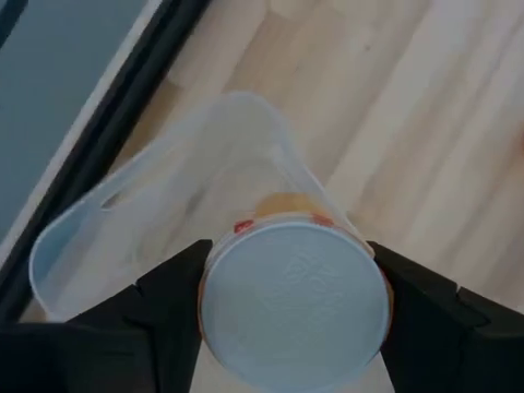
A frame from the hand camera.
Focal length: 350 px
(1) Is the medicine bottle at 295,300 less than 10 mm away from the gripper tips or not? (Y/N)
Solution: N
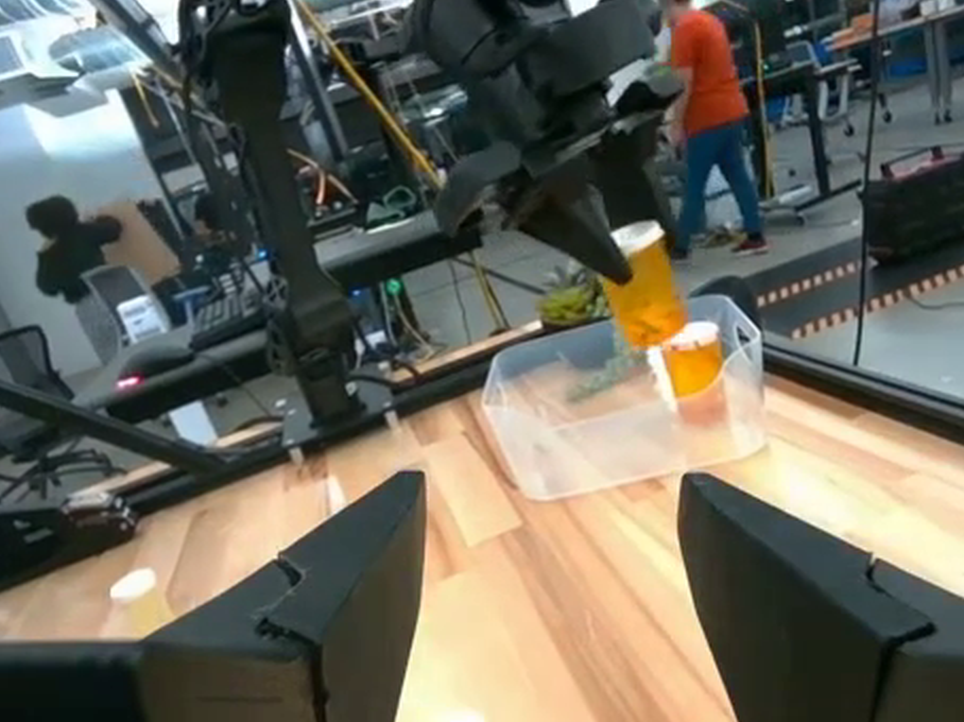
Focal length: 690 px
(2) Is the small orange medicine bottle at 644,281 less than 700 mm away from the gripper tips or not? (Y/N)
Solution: Y
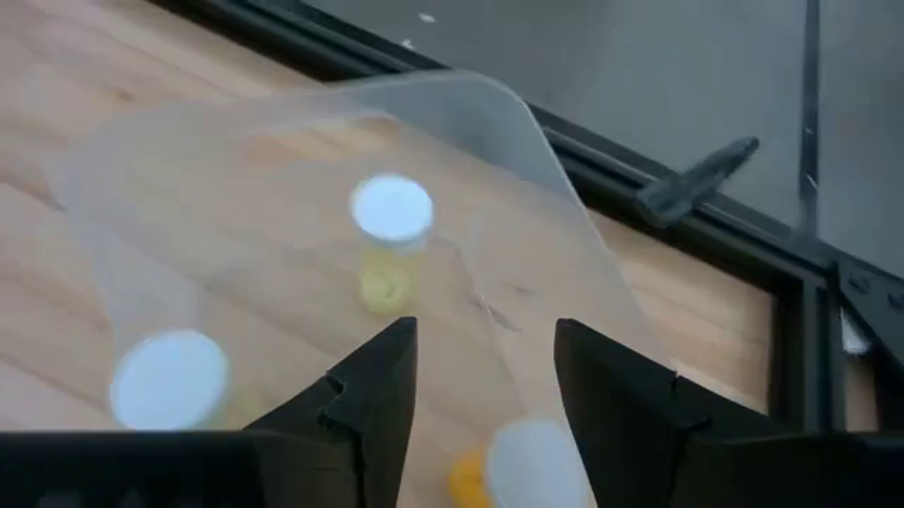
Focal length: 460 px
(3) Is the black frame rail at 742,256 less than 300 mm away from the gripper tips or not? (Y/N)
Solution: Y
